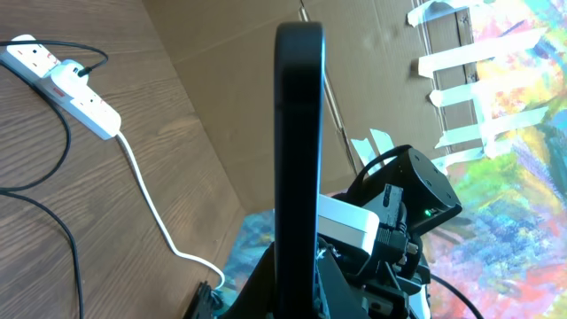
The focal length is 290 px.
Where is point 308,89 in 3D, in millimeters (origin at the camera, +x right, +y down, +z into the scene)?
(5, -14, 55)

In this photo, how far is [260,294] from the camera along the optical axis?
0.065 m

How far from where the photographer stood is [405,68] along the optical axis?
0.859 metres

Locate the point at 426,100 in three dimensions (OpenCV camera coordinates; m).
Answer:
(0.442, -0.185, 0.888)

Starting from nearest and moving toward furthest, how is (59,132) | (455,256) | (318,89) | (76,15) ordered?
(318,89)
(59,132)
(76,15)
(455,256)

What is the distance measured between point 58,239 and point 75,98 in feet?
0.795

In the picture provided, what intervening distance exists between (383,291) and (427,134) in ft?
2.787

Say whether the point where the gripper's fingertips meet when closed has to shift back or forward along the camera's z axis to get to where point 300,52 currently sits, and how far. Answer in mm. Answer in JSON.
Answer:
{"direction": "back", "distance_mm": 41}

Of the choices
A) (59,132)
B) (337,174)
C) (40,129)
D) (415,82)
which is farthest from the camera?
(337,174)

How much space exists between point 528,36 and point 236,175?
3.235 ft

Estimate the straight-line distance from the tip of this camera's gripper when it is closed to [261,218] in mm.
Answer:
1055

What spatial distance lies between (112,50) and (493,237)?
135.8 cm

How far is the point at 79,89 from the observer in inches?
19.12

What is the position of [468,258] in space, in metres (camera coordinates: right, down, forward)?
(0.711, 0.379, 1.102)

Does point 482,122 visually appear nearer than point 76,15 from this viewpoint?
No

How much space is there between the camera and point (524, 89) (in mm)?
852

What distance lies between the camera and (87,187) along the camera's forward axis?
50.4 cm

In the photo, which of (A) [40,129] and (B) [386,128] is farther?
(B) [386,128]

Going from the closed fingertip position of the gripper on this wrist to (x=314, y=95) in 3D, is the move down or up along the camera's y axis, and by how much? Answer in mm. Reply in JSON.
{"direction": "up", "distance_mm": 46}

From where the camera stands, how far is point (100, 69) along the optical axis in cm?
62.0

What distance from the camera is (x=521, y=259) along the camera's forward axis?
1.081 metres

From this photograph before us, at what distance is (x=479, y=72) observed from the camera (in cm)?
84.4

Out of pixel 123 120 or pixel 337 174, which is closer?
pixel 123 120

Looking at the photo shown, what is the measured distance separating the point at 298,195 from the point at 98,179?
0.584 meters

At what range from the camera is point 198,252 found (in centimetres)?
74.8

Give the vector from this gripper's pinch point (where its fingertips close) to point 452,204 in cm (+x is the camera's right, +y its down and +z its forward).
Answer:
(13.7, 0.2, 13.7)

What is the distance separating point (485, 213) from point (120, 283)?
1135 millimetres
